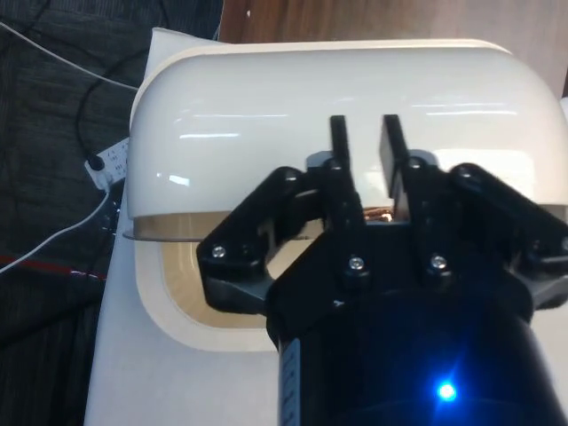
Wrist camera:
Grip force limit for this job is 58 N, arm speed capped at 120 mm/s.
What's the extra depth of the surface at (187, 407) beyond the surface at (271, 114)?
The surface at (187, 407) is 25.6 cm farther back.
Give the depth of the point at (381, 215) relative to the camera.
It's about 33.3 cm away.
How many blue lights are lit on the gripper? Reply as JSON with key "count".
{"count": 1}
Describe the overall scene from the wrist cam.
A black two-finger gripper is reaching over a cream container with a glossy white curved lid, sitting on a white surface. The lid looks partly open, with a tan interior visible below its edge. Dark flooring with some cables is off to the left.
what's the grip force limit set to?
58 N
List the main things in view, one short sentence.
A black gripper, a cream container with a white curved lid, a white power strip, cables, a white surface and a dark floor.
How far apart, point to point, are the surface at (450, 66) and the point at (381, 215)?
Just about 11.9 cm.
